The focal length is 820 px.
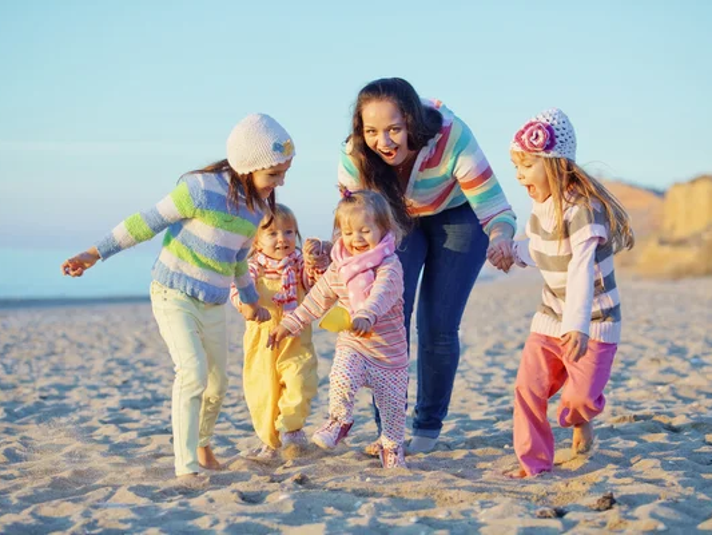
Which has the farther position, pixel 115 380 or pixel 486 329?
pixel 486 329

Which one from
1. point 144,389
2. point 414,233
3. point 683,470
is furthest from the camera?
point 144,389

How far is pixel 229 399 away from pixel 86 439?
1.71 metres

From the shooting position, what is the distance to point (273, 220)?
4379 millimetres

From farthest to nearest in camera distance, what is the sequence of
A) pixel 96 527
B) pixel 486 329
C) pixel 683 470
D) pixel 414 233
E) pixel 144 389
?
pixel 486 329 > pixel 144 389 > pixel 414 233 > pixel 683 470 > pixel 96 527

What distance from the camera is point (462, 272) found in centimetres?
425

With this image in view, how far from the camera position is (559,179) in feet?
12.1

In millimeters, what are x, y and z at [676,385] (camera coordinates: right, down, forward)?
(2362, 871, 6007)

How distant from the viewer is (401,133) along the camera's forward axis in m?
3.89

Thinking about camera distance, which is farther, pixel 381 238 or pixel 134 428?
pixel 134 428

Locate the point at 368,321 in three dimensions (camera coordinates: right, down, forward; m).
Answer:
(0.05, 0.24, 3.65)

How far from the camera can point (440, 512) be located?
2968 mm

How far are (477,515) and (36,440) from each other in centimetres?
290

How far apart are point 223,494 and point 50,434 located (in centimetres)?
213

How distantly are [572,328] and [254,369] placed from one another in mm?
1716

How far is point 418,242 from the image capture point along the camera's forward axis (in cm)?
430

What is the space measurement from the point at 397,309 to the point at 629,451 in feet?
4.51

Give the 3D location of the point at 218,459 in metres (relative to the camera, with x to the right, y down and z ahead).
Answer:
(-0.72, 1.00, 4.29)

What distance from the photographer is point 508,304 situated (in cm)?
1748

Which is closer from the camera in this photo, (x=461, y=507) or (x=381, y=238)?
(x=461, y=507)

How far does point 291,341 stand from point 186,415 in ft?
2.64

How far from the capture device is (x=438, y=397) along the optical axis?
14.2ft

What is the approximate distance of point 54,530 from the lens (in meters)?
2.87
